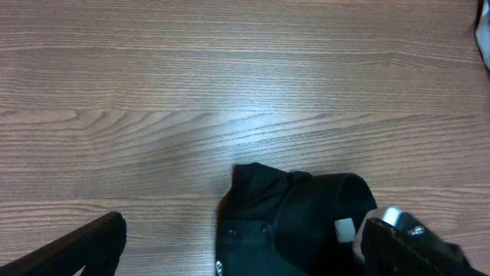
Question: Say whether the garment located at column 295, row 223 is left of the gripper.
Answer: no

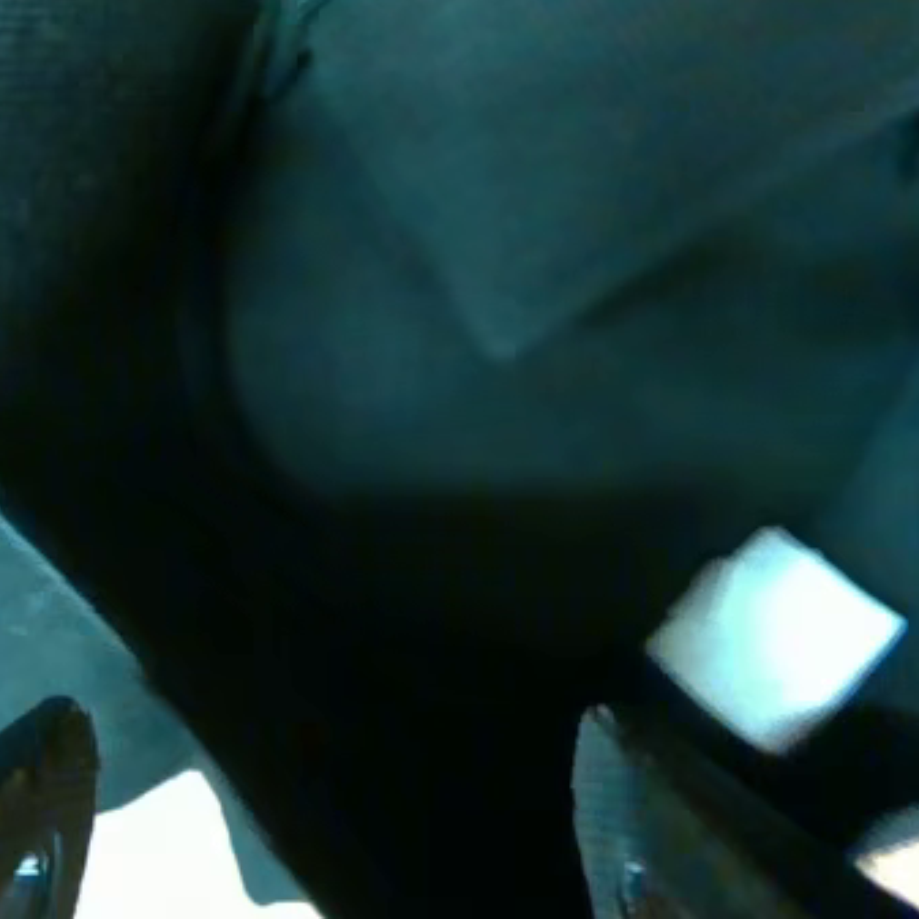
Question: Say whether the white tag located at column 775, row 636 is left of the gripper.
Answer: no

